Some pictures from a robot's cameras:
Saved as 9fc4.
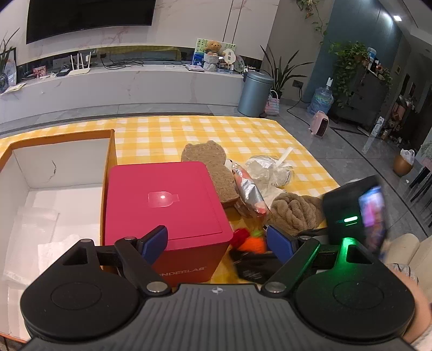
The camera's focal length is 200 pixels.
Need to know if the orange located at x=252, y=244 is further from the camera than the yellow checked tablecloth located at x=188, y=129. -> No
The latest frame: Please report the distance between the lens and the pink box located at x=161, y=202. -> Roughly 19.7 centimeters.
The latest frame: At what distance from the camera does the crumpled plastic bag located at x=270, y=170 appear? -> 36.4 centimeters.
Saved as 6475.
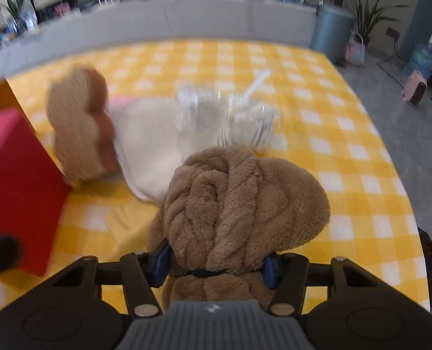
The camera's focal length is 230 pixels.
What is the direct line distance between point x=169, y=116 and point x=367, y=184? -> I'd say 25.1 centimeters.
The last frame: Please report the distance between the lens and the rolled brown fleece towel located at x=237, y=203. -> That's 10.4 centimeters.
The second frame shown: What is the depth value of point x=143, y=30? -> Roughly 135.7 centimeters from the viewpoint.
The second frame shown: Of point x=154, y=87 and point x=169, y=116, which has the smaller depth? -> Point x=169, y=116 is closer to the camera.
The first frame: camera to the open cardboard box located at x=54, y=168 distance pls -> The depth is 27.2 centimeters.
